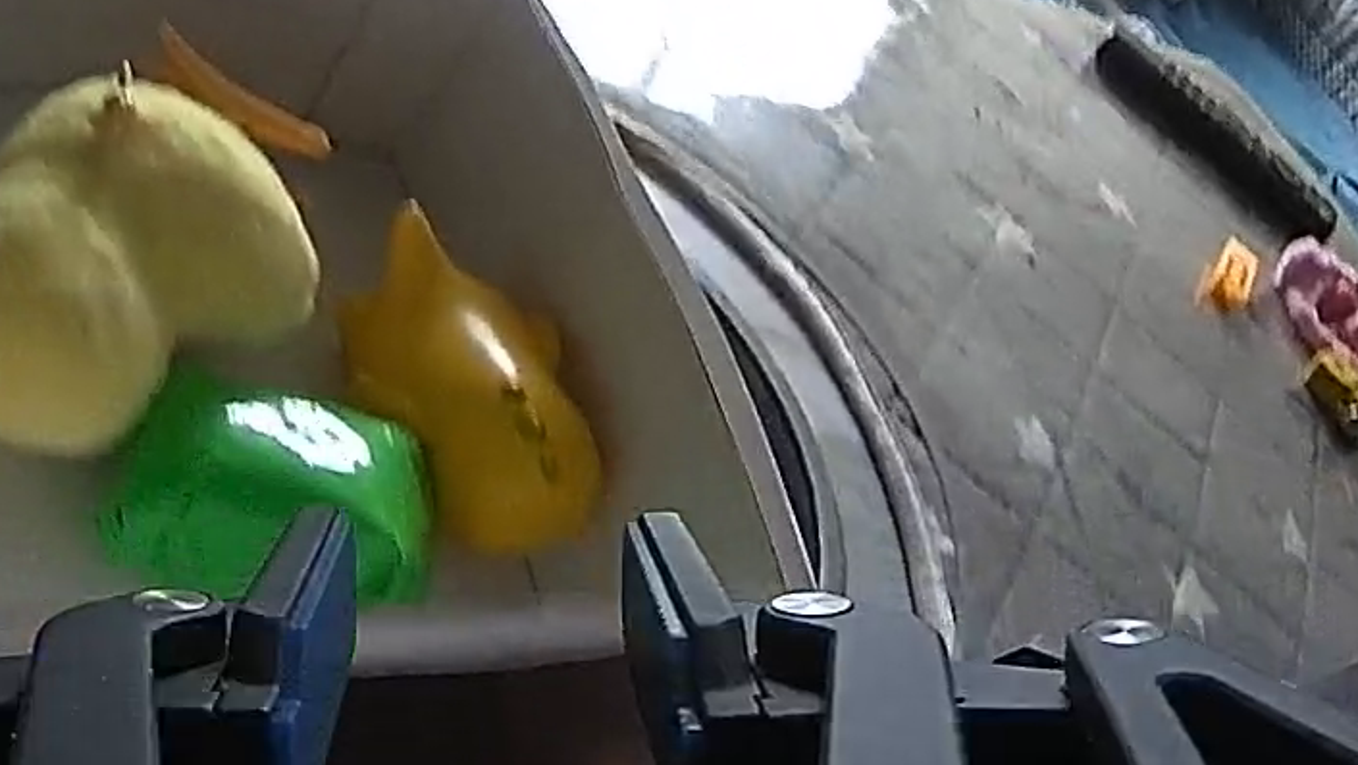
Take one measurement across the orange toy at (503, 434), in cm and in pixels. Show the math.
True size ~ 7.3 cm
Edge pixels: (382, 257), (575, 540)
Size in pixels = sqrt((575 - 382)**2 + (540 - 257)**2) = 343 px
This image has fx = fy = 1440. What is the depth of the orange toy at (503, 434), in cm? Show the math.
Distance from the camera = focal length * true size / size in pixels = 1440 * 7.3 / 343 = 30.6 cm
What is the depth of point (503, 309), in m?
0.31
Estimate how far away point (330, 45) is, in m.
0.36
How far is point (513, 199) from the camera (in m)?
0.34
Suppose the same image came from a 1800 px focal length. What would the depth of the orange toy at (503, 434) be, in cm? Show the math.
Distance from the camera = focal length * true size / size in pixels = 1800 * 7.3 / 343 = 38.3 cm
